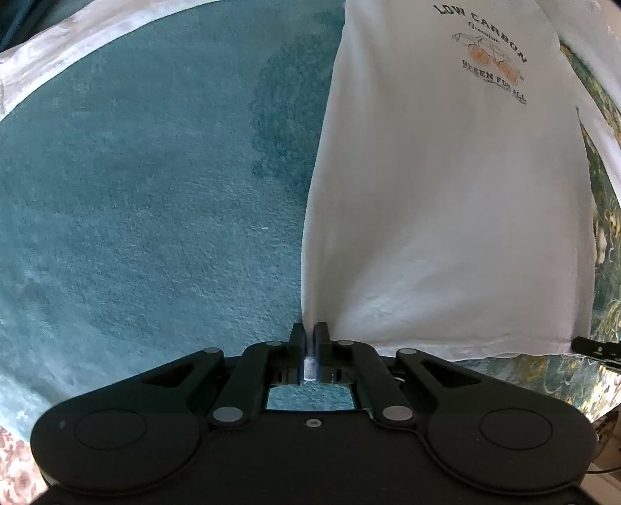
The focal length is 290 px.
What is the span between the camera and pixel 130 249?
147mm

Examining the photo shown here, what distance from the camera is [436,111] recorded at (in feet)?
0.592

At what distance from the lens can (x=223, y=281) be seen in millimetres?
159

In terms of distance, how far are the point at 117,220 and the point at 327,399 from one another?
0.566ft

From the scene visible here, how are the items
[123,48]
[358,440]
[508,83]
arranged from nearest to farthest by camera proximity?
[358,440] < [123,48] < [508,83]

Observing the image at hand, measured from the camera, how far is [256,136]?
0.163 meters

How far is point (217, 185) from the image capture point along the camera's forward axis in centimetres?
15.8

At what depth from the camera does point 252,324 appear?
0.532ft

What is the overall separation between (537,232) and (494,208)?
63 mm

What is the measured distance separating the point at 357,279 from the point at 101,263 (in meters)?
0.156

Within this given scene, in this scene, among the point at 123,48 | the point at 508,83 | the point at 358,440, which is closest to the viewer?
the point at 358,440

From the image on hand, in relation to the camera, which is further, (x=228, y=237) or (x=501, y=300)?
(x=501, y=300)

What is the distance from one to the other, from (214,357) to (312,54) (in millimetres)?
198

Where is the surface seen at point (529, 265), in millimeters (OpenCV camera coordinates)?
(183, 5, 198)

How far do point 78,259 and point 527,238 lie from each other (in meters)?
0.337

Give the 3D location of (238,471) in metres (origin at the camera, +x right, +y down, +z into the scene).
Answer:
(-0.014, 0.039, 0.042)

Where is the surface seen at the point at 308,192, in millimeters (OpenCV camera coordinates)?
(-4, -39, 168)

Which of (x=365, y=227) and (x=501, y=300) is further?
(x=501, y=300)

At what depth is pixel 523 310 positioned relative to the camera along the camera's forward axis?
197 mm

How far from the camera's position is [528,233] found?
19.8 centimetres

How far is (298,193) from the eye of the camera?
16.7cm

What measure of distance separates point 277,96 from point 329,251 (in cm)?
10.6

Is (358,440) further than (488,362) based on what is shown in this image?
No
